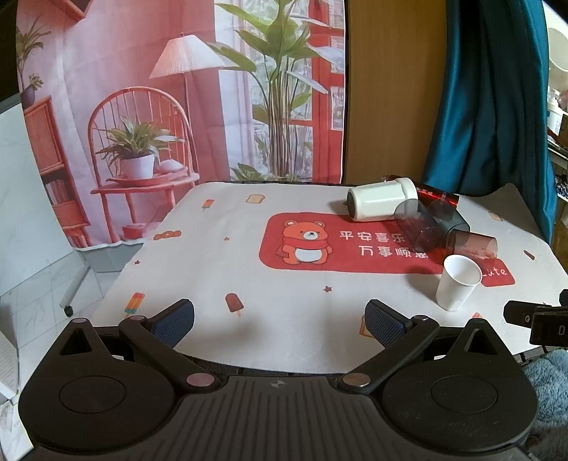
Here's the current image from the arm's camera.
Which is closer: the point at x=165, y=241, the point at x=282, y=190? Answer: The point at x=165, y=241.
what is distance between the point at x=159, y=244 and the point at x=180, y=162 Answer: 433 mm.
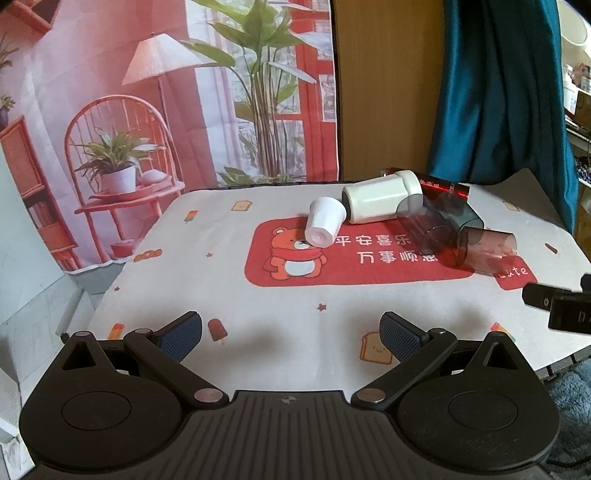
Which is closer: the point at x=230, y=409, the point at x=284, y=359? Answer: The point at x=230, y=409.
what is distance between the point at x=103, y=54 and the point at x=230, y=409 Answer: 871 mm.
